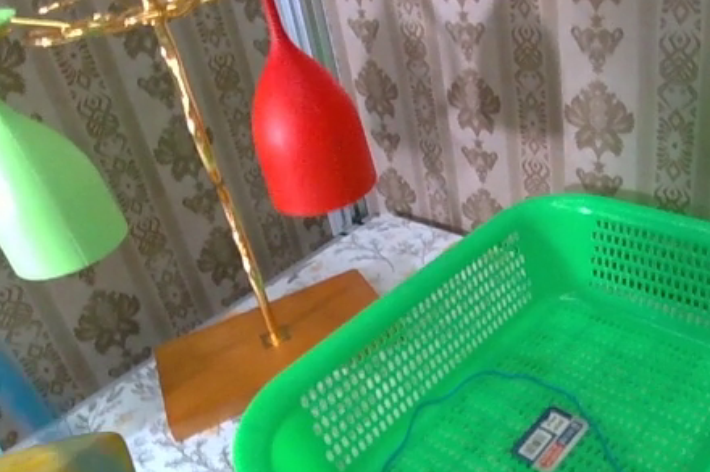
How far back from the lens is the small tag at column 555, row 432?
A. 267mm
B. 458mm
B
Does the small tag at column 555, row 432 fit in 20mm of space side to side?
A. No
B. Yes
A
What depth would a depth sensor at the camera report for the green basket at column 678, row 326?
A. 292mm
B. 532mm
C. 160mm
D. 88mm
B
